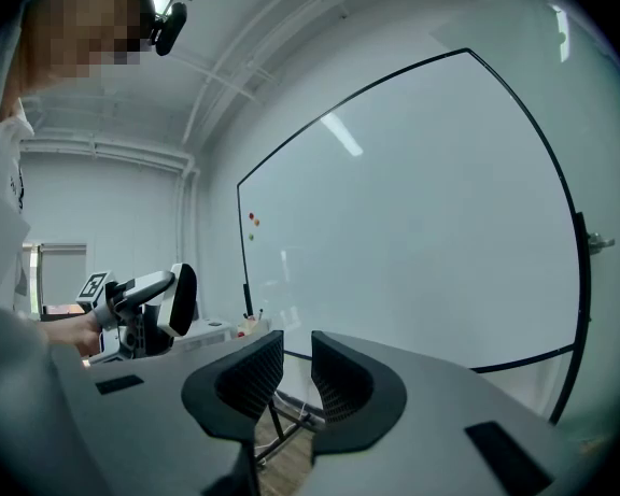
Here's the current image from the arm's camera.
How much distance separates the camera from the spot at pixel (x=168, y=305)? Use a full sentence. In this image, the depth of the spot at pixel (x=168, y=305) is roughly 0.177m.
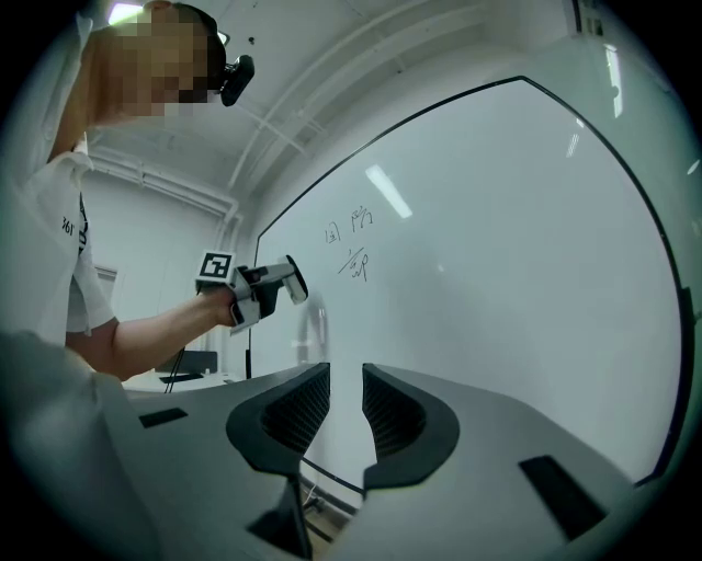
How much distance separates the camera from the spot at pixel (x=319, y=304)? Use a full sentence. In this image, the depth of the spot at pixel (x=319, y=304) is roughly 0.410m.
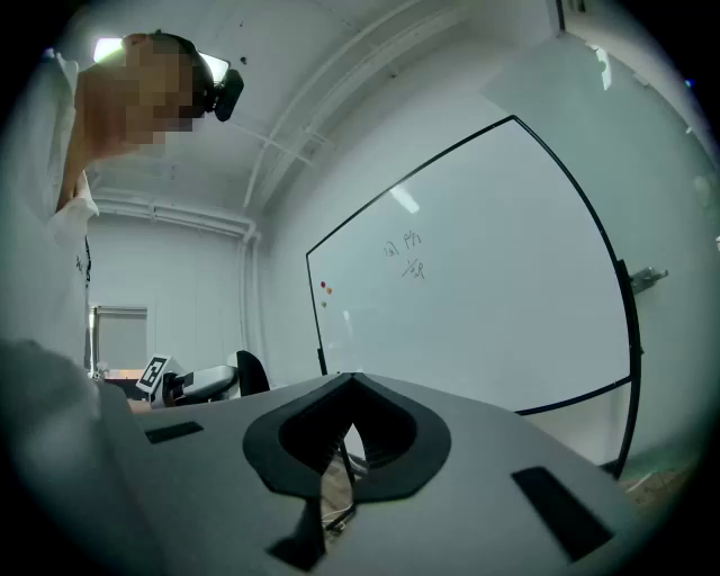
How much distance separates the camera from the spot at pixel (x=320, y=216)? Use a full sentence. In this image, the depth of the spot at pixel (x=320, y=216) is roughly 1.675m.
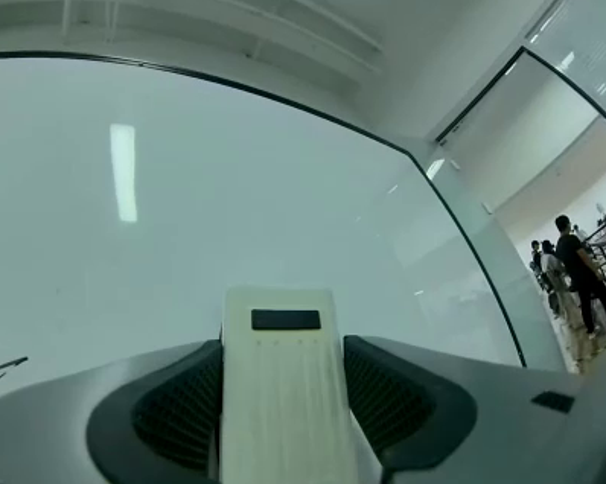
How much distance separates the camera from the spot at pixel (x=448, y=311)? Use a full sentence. In this image, the depth of the spot at pixel (x=448, y=311) is roughly 0.243m.
